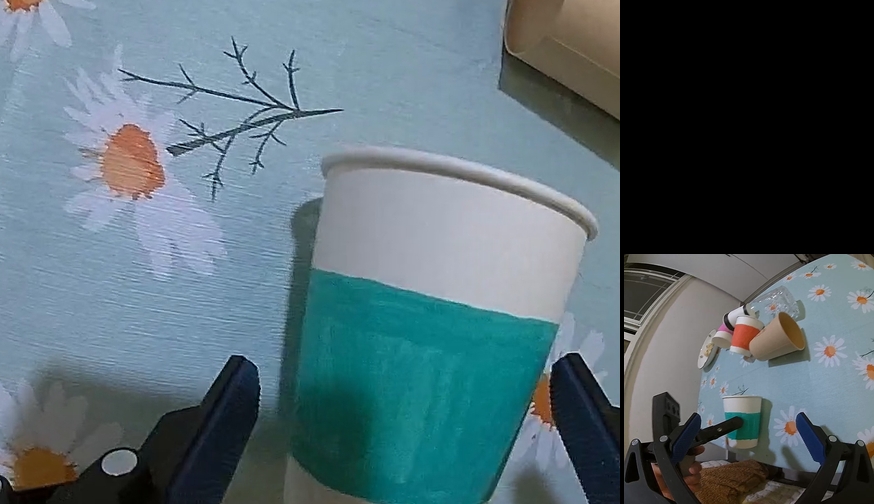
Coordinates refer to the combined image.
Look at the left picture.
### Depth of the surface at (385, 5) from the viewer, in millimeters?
Approximately 172 millimeters.

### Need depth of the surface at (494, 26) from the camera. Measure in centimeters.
The camera is 18.6 centimeters from the surface at (494, 26).

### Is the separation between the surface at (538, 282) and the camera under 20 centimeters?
Yes.

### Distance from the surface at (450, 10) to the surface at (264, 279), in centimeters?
Approximately 12.8 centimeters.

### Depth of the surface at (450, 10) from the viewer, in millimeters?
Somewhere near 180 millimeters.

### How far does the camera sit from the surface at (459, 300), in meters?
0.096 meters or so.

